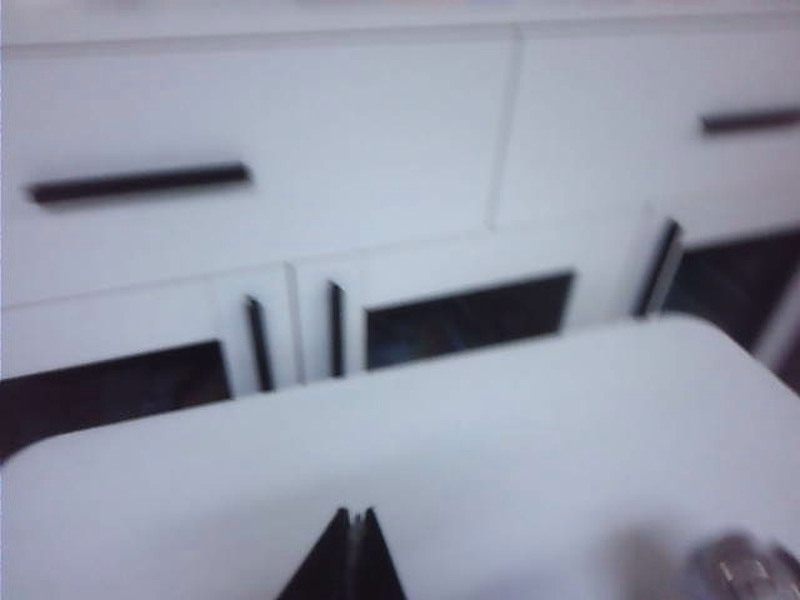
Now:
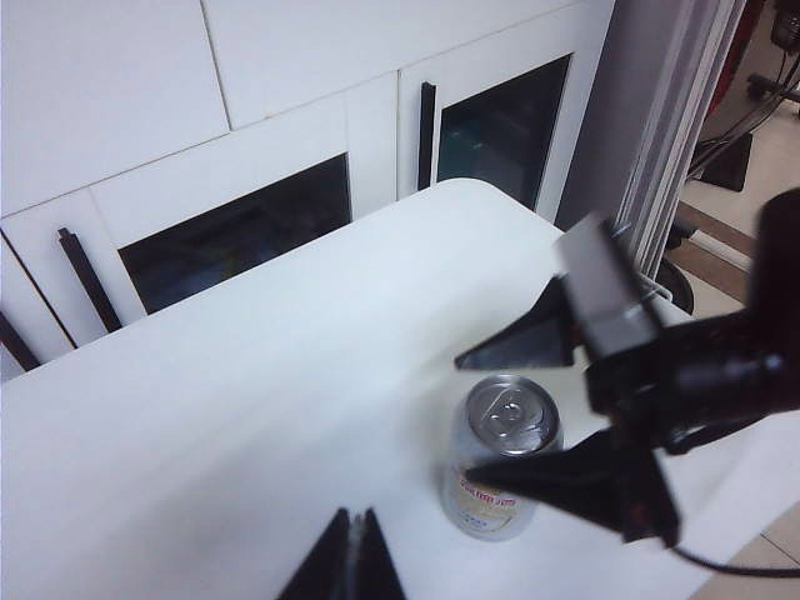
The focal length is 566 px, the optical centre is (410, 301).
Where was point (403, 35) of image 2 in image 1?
[661, 174]
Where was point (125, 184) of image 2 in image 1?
[390, 255]
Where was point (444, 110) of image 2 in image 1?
[684, 251]
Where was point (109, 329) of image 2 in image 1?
[332, 374]
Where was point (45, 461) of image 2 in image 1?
[264, 474]
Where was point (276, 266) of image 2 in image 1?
[488, 357]
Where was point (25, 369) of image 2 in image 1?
[261, 389]
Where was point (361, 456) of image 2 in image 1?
[548, 572]
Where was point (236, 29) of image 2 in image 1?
[521, 146]
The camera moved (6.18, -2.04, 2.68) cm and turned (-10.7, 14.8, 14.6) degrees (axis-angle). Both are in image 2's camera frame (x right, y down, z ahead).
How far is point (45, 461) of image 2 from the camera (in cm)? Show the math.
Match in image 1: (264, 474)
Lens distortion: small
With the camera's turn undone = (264, 474) rotated by (10.7, -14.8, -14.6) degrees = (145, 426)
Disparity in x = 145 - 45 = 100 px
Pixels from centre = 145 - 410 = -265 px
Depth = (focal length * move right - pixels from centre * move ahead) / disparity = (566 * 6.18 - (-265) * 2.68) / 100 = (3497.88 - (-710.2)) / 100 = 4208.08 / 100 = 42.1 cm
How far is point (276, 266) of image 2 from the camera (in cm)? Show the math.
Match in image 1: (488, 357)
Lens distortion: small
With the camera's turn undone = (488, 357) rotated by (10.7, -14.8, -14.6) degrees = (340, 249)
Disparity in x = 340 - 276 = 64 px
Pixels from centre = 340 - 410 = -70 px
Depth = (focal length * move right - pixels from centre * move ahead) / disparity = (566 * 6.18 - (-70) * 2.68) / 64 = (3497.88 - (-187.6)) / 64 = 3685.48 / 64 = 57.6 cm
